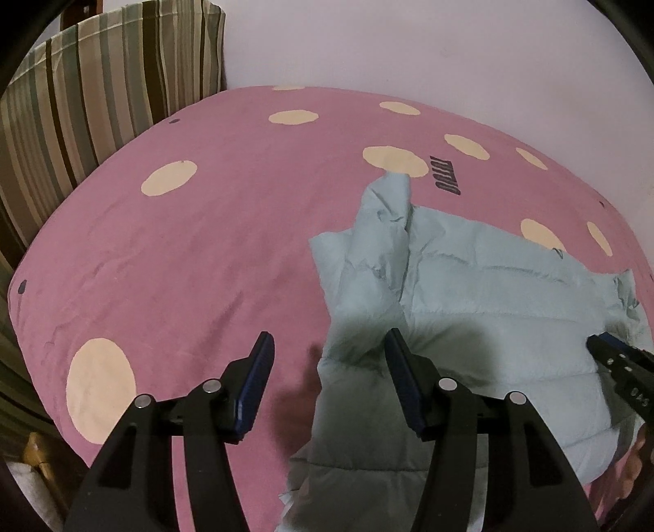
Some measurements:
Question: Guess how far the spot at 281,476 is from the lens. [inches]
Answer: Around 4.6 inches

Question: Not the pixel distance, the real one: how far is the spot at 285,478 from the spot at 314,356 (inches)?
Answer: Around 3.6 inches

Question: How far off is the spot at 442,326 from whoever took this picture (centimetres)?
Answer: Around 14.5 centimetres

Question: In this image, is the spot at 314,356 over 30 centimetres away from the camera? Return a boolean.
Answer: False

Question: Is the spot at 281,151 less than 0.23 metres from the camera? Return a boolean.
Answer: False

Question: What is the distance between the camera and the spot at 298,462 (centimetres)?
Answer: Around 11.0 centimetres

